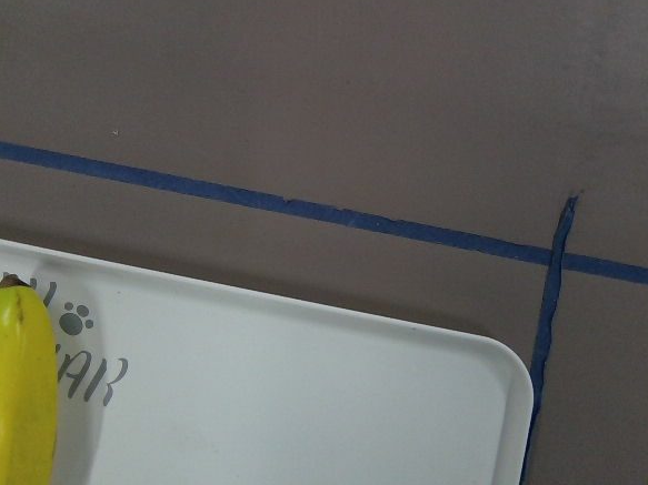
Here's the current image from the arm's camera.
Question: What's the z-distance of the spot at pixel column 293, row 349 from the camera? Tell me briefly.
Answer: I'd estimate 0.305 m.

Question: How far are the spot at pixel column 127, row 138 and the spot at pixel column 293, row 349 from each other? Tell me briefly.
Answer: 0.162 m

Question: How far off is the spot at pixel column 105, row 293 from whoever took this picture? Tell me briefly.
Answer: I'd say 0.305 m.

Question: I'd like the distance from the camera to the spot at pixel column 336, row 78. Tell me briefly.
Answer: I'd say 0.314 m.

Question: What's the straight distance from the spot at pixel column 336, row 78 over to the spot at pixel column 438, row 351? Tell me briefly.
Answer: 0.175 m or so.

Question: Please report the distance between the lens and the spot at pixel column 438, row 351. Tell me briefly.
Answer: 0.305 m, roughly.

